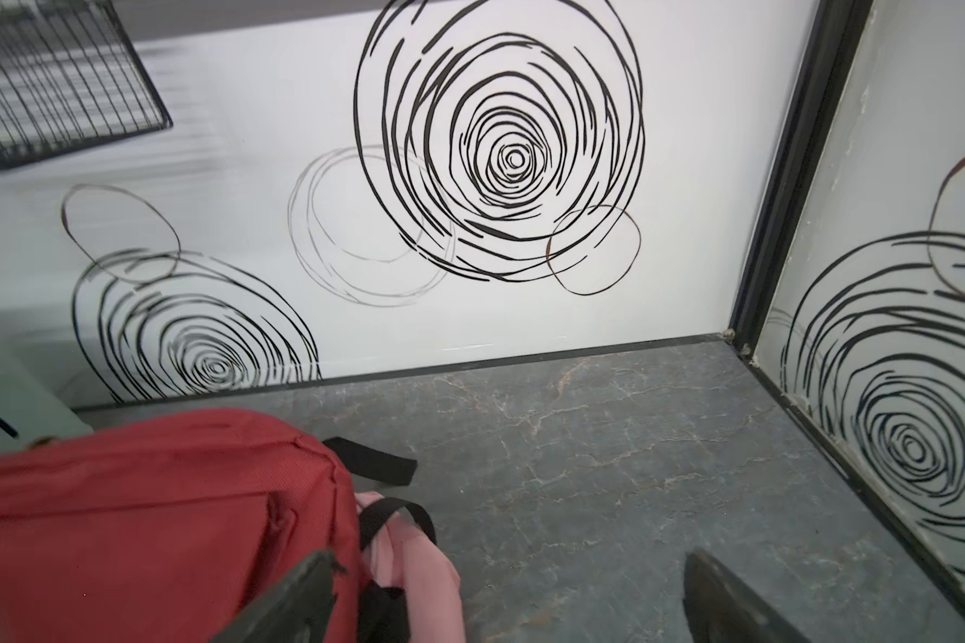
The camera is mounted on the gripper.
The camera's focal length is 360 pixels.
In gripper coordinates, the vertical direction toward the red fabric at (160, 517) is down.
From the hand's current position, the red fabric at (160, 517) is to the left.
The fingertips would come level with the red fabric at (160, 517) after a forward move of 73 mm.
